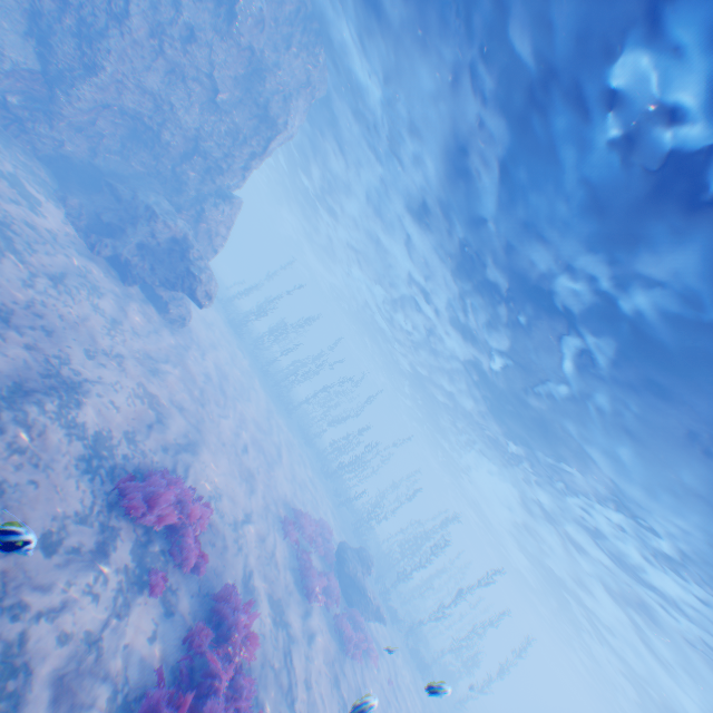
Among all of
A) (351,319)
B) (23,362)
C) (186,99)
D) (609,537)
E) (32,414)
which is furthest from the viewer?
(351,319)

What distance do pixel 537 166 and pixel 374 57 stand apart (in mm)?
8303

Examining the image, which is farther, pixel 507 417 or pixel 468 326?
pixel 507 417

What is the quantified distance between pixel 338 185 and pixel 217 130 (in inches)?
436

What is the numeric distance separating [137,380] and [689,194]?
14176 millimetres

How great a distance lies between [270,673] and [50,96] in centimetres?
1866

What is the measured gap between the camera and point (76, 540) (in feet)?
19.4

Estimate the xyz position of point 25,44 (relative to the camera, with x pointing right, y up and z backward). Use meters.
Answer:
(-10.40, 9.81, -11.19)

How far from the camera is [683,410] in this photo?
9789mm

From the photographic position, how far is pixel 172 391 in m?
12.6

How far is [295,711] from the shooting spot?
8.70m

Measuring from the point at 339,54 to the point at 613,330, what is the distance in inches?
620

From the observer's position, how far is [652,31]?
609 cm

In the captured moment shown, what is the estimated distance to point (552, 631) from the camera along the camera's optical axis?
163ft

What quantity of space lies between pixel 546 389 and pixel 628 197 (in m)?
9.36

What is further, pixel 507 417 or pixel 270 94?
pixel 507 417

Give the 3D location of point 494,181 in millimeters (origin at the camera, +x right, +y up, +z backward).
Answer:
(4399, 5610, -11398)

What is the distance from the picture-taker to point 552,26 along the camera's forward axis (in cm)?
742

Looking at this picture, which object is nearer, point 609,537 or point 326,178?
point 609,537

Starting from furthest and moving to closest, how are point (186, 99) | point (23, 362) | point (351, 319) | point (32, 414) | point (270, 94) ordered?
point (351, 319), point (270, 94), point (186, 99), point (23, 362), point (32, 414)

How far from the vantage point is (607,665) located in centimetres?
3259

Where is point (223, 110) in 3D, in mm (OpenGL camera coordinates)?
(-5809, 10718, -15555)

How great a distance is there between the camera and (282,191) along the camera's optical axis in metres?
47.5
